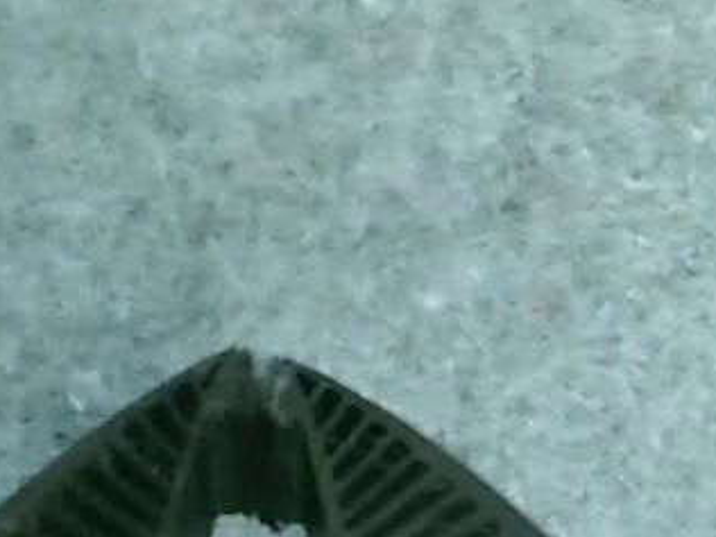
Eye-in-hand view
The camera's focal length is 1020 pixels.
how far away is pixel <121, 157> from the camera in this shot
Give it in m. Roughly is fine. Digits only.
0.13
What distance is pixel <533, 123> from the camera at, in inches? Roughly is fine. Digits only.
6
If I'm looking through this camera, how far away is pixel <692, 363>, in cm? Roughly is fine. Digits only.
16
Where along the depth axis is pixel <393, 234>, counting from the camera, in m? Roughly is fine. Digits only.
0.14
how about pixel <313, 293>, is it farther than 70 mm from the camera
Yep
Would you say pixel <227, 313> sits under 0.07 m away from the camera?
Nope
